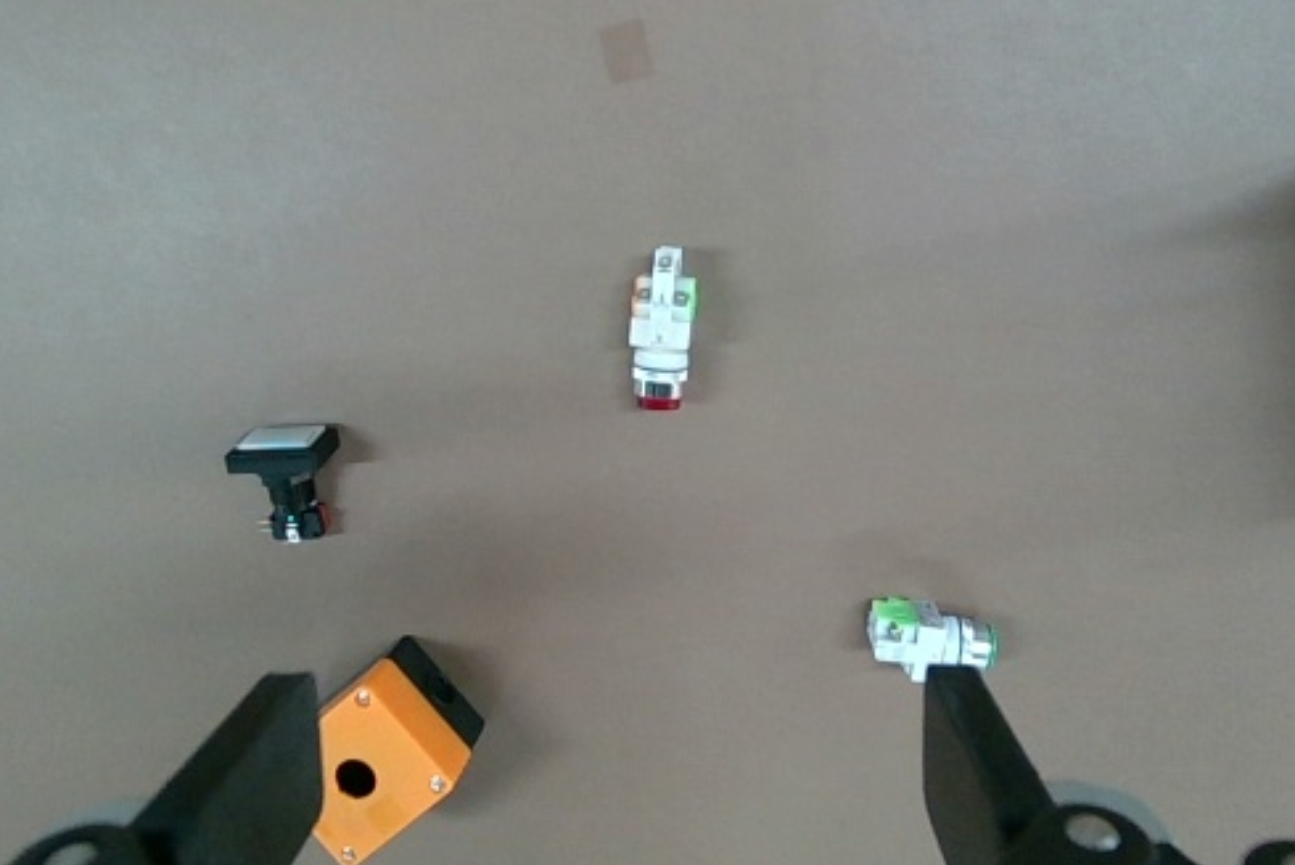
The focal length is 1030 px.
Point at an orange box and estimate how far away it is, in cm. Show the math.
Position in the image: (389, 752)
Edge pixels: (332, 700), (427, 810)
Size in the image = sqrt((427 - 332)^2 + (810 - 700)^2) = 145 px
Actual size ≈ 7.3 cm
Depth = focal length * actual size / size in the image = 1030 * 7.3 / 145 = 51.9 cm
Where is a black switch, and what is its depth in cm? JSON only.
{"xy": [284, 461], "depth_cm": 53.4}
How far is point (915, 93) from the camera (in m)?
0.522
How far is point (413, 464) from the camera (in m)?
0.563
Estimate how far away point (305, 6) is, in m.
0.537
